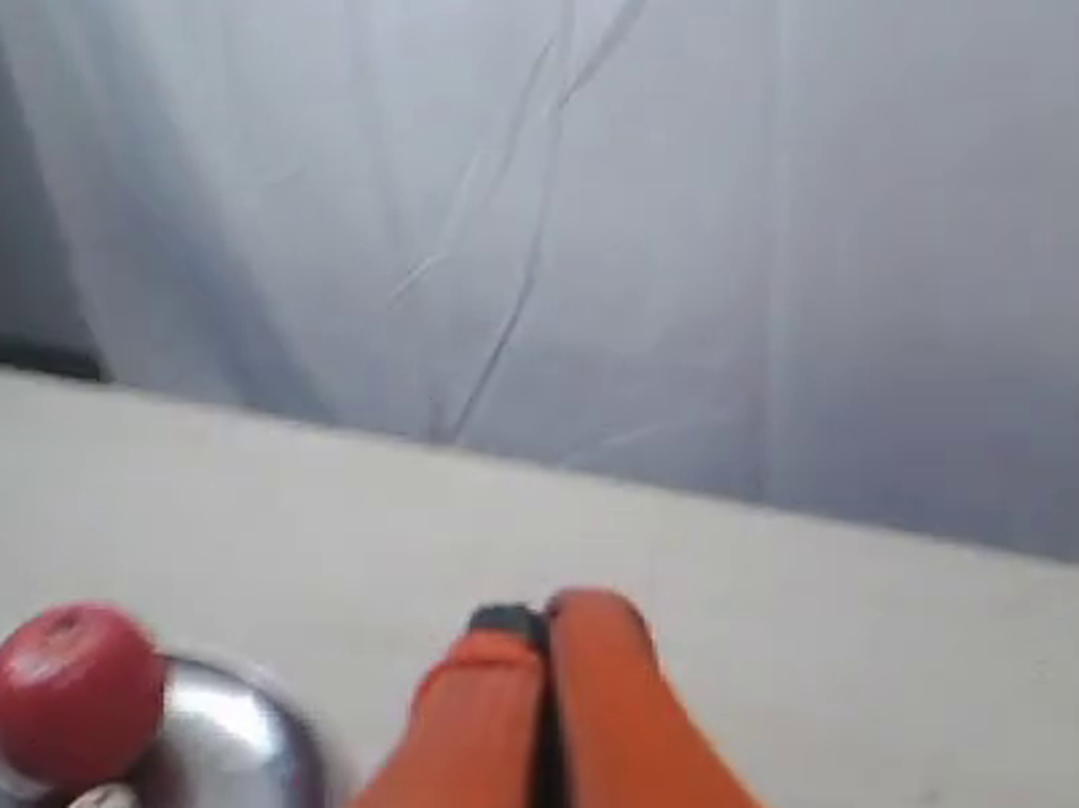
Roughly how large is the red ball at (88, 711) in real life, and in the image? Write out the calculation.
True size ~ 7.7 cm
Opposite edges: (12, 634), (135, 758)
Size in the image = sqrt((135 - 12)**2 + (758 - 634)**2) = 175 px
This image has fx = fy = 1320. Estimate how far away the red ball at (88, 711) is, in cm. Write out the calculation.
Distance from the camera = focal length * true size / size in the image = 1320 * 7.7 / 175 = 58.1 cm
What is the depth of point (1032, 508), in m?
0.811
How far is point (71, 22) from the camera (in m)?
0.985
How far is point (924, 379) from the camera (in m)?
0.797
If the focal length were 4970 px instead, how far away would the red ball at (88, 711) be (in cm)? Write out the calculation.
Distance from the camera = focal length * true size / size in the image = 4970 * 7.7 / 175 = 218.7 cm
